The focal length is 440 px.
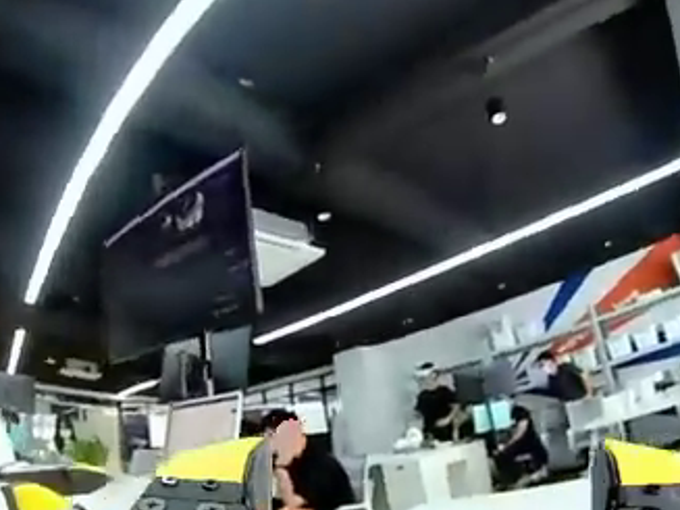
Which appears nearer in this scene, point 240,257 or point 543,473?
point 240,257

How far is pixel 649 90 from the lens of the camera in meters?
2.610

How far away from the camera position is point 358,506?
236.5 cm

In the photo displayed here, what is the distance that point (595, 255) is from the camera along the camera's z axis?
15.826 ft

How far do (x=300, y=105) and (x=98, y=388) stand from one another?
5087mm

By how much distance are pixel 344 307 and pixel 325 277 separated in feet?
1.330

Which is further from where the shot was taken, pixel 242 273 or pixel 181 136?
pixel 181 136

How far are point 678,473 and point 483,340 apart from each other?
563.1cm

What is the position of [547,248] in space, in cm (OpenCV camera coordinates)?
(238.0, -7.0, 465.1)

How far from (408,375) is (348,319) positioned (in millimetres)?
1080

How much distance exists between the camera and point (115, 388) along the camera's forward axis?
5549 millimetres

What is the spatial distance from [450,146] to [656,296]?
121.98 inches

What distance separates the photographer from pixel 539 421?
13.836 feet

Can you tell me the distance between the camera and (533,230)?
3.687m

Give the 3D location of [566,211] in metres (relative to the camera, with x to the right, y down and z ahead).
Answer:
(1.961, -0.387, 3.450)

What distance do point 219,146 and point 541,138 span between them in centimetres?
246.7

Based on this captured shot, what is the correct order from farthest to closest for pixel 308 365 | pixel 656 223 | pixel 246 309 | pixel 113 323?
pixel 308 365
pixel 656 223
pixel 113 323
pixel 246 309

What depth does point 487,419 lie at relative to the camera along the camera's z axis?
148.74 inches

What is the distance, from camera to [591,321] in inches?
176.85

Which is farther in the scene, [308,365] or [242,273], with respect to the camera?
[308,365]

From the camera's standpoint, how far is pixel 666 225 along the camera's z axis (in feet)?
13.949

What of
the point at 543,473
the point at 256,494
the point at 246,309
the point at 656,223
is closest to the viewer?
the point at 256,494

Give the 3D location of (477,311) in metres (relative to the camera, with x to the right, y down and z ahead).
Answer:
(1.844, 0.772, 5.713)
